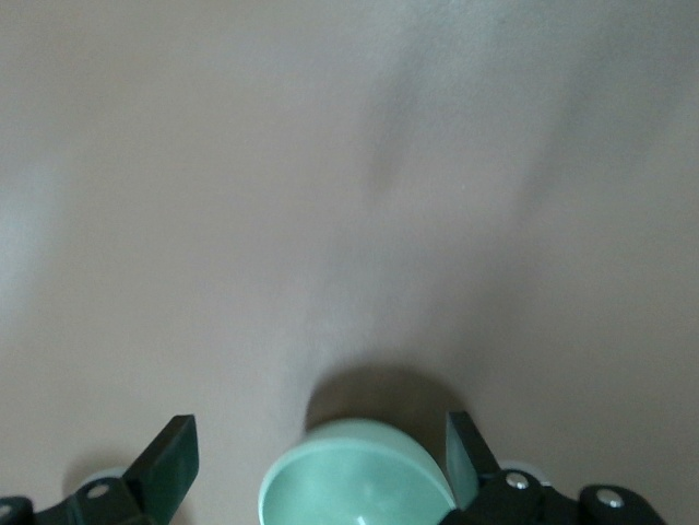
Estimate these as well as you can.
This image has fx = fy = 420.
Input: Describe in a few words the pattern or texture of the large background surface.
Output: plain and smooth, with soft reflections
Input: What distance separates the spot at pixel (48, 287) from the green bowl at (355, 481) (cm)? Format: JSON
Output: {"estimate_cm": 28.2}
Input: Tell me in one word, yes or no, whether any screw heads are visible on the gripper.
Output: Yes
Input: Camera-to-spot at pixel (547, 318) range (cm)? Format: JSON
Output: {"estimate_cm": 26.4}
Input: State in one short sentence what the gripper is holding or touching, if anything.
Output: The gripper is open and not clearly holding anything, though its right finger is right by the rim of a mint-green round container.
Input: Give the depth of the green bowl at (355, 481) relative to the camera. Report lengths in cm. Format: JSON
Output: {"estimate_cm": 30.8}
